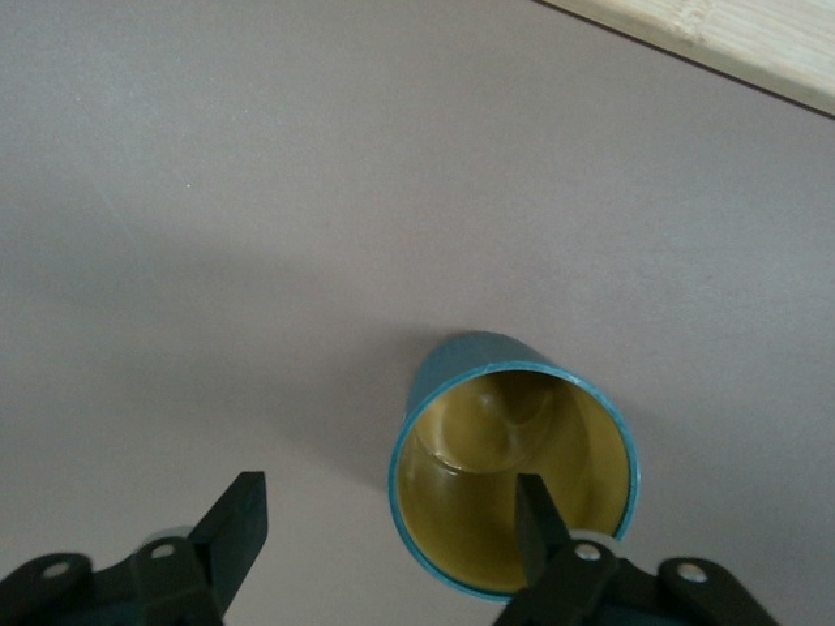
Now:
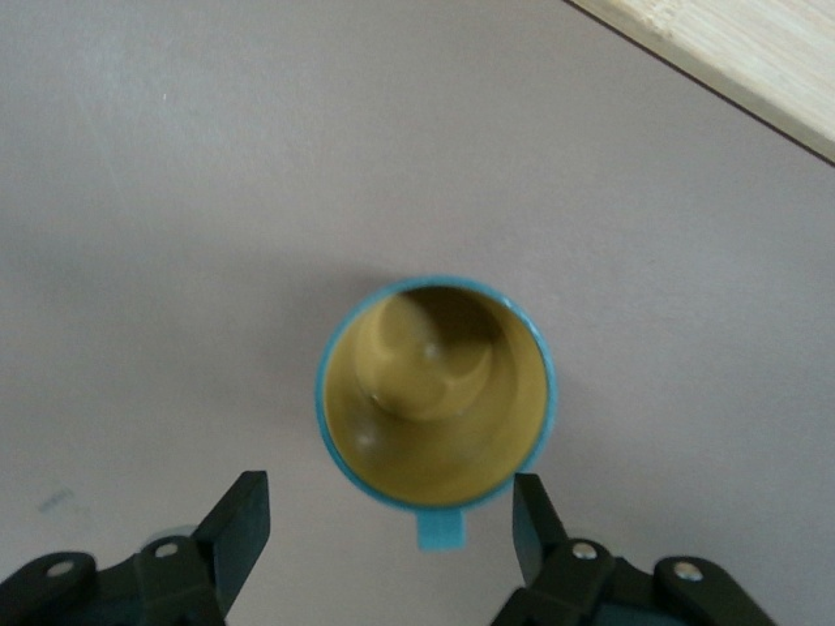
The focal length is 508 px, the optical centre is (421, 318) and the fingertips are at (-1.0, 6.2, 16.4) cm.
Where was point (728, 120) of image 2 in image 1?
[777, 115]
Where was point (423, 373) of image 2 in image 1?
[483, 424]
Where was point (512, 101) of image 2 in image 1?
[539, 132]
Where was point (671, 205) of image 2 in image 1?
[723, 215]
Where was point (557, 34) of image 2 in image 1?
[578, 55]
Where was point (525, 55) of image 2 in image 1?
[547, 83]
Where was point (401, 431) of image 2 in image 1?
[470, 488]
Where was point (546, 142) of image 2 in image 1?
[580, 170]
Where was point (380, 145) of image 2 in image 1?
[408, 200]
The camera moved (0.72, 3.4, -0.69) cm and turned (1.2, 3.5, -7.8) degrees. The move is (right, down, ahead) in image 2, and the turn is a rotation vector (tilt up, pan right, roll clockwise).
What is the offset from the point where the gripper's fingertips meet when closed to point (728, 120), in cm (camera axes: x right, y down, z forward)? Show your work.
Match in image 1: (777, 115)
Lens distortion: small
Without the rotation = (777, 115) rotated by (-1.2, -3.5, 7.8) degrees = (752, 181)
Disparity in y = 181 - 120 = 61 px
Pixels from centre = 181 - 318 = -137 px
Depth = (focal length * move down - pixels from centre * move ahead) / disparity = (508 * 3.4 - (-137) * (-0.69)) / 61 = (1727.2 - 94.53) / 61 = 1632.67 / 61 = 26.8 cm
Right of the camera ~ 16.4 cm
Down from the camera ~ -10.7 cm
Offset = (right, down, depth) - fingertips = (16.4, -10.7, 26.8) - (-1.0, 6.2, 16.4) = (17.4, -16.9, 10.4) cm
Would closing now pinch that exact spot? no
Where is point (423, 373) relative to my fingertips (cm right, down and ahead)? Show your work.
Match in image 1: (483, 424)
Lens distortion: small
Without the rotation = (483, 424) rotated by (-1.2, -3.5, 7.8) degrees = (436, 440)
Disparity in y = 440 - 373 = 67 px
Pixels from centre = 440 - 318 = 122 px
Depth = (focal length * move down - pixels from centre * move ahead) / disparity = (508 * 3.4 - 122 * (-0.69)) / 67 = (1727.2 - (-84.18)) / 67 = 1811.38 / 67 = 27.0 cm
Right of the camera = (x - centre x) * depth / focal length = (423 - 421) * 27.0 / 508 = 0.1 cm
Down from the camera = (y - centre y) * depth / focal length = (373 - 318) * 27.0 / 508 = 2.9 cm
Offset = (right, down, depth) - fingertips = (0.1, 2.9, 27.0) - (-1.0, 6.2, 16.4) = (1.1, -3.3, 10.6) cm
Would closing now pinch that exact spot? no
